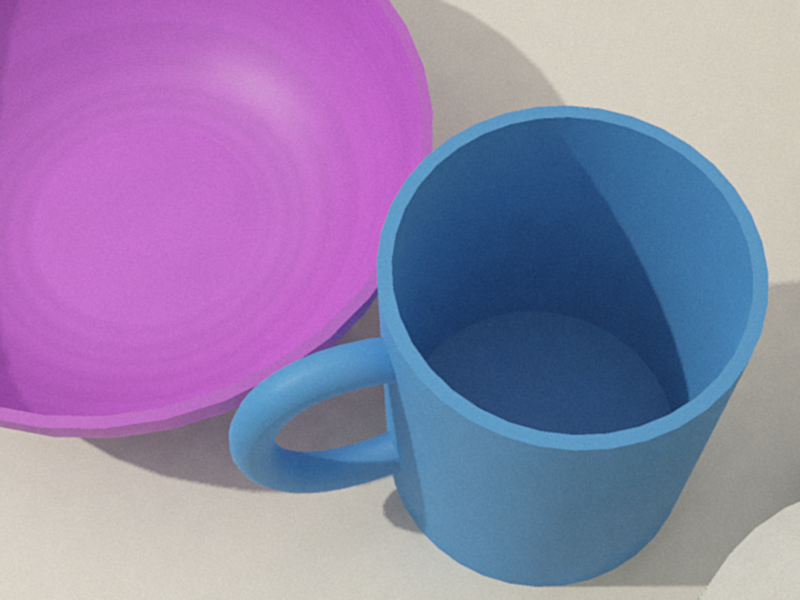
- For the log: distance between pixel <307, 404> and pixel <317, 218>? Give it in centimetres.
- roughly 11.1 centimeters
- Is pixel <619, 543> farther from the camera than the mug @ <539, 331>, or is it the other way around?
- That would be the mug @ <539, 331>.
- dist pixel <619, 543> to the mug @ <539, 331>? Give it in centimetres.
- They're about 7.0 centimeters apart.
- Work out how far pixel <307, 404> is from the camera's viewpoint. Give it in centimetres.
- The camera is 27.6 centimeters from pixel <307, 404>.
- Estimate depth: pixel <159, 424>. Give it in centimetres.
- The camera is 31.0 centimeters from pixel <159, 424>.
